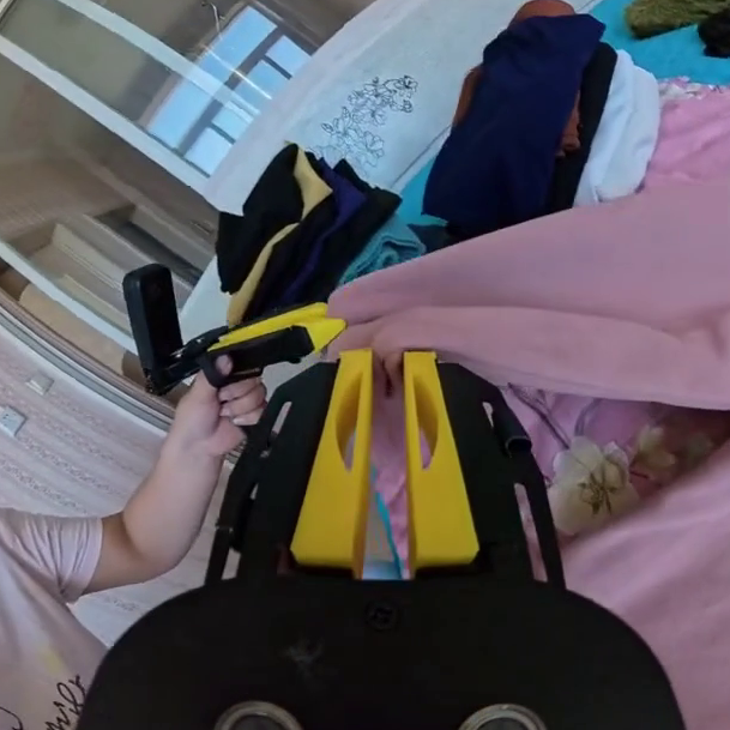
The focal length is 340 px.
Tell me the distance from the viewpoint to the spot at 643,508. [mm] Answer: 153 mm
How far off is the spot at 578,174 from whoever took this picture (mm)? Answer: 260 mm
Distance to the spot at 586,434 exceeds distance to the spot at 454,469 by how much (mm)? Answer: 138 mm
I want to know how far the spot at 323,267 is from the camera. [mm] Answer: 444 mm
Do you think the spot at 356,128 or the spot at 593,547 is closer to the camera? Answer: the spot at 593,547
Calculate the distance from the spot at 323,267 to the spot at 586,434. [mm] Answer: 369 mm
